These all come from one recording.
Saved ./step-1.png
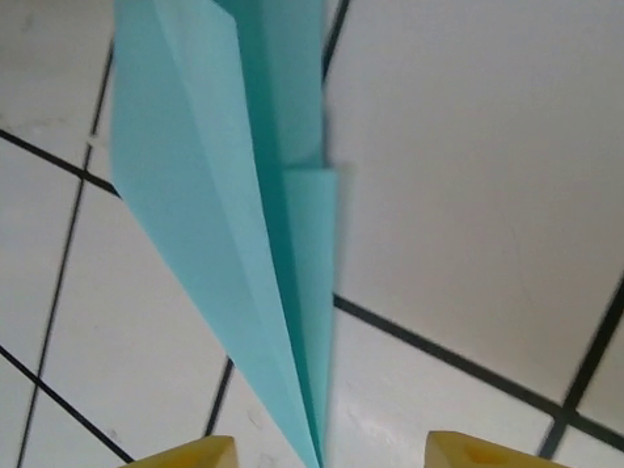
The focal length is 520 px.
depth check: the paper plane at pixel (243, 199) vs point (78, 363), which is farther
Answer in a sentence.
I think point (78, 363).
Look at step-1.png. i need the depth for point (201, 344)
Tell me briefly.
18.6 cm, roughly.
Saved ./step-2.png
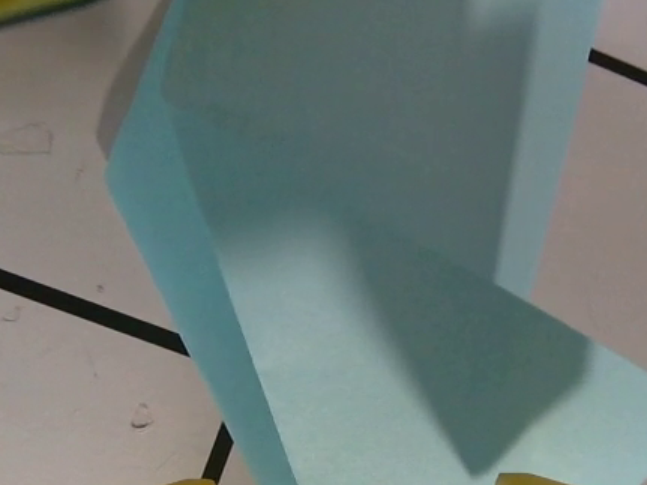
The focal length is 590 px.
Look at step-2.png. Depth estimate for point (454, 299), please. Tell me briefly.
Close to 13.4 cm.
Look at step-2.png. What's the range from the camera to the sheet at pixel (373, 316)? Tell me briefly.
Close to 13.1 cm.
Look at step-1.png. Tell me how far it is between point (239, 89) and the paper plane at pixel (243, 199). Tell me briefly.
Approximately 3.6 cm.
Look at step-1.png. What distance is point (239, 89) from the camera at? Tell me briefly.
Maybe 17.4 cm.
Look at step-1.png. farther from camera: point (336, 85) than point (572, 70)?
Yes
